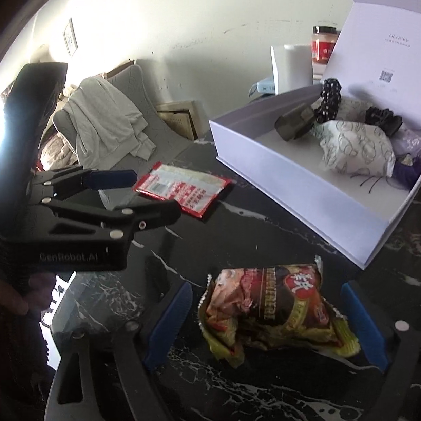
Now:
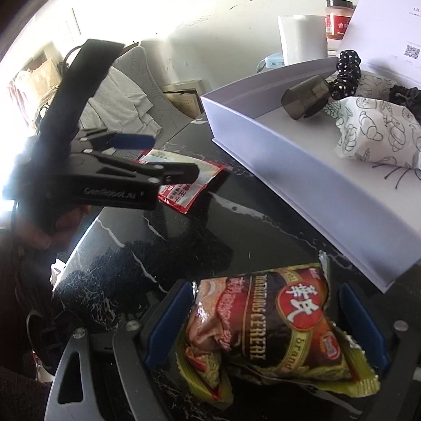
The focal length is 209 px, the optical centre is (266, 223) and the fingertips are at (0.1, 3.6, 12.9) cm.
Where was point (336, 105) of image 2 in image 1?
[320, 128]
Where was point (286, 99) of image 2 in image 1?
[278, 123]
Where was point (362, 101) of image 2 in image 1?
[341, 125]
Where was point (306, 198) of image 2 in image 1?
[299, 202]
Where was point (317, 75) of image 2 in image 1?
[304, 103]
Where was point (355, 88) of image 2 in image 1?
[335, 113]
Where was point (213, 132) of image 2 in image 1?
[218, 151]
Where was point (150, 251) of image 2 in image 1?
[169, 249]
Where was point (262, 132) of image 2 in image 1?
[260, 151]
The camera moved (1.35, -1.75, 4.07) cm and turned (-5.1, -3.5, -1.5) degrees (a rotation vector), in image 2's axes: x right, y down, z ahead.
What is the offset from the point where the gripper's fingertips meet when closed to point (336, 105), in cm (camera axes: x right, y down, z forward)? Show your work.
In image 1: (320, 128)
Lens distortion: too large to triangulate
Depth ≈ 18.3 cm
Right of the camera ≈ 7.3 cm
Down from the camera ≈ -12.3 cm
Offset = (right, down, depth) - fingertips = (7.3, -12.3, 18.3) - (0.1, 3.6, 12.9) = (7.2, -15.9, 5.4) cm
If I closed now, would that point be between the fingertips? no
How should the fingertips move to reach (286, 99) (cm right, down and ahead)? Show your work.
In image 1: (278, 123)
Lens distortion: too large to triangulate
Depth ≈ 19.9 cm
Right of the camera ≈ 2.2 cm
Down from the camera ≈ -13.6 cm
Offset = (right, down, depth) - fingertips = (2.2, -13.6, 19.9) - (0.1, 3.6, 12.9) = (2.1, -17.2, 7.0) cm
If I closed now, would that point be between the fingertips? no
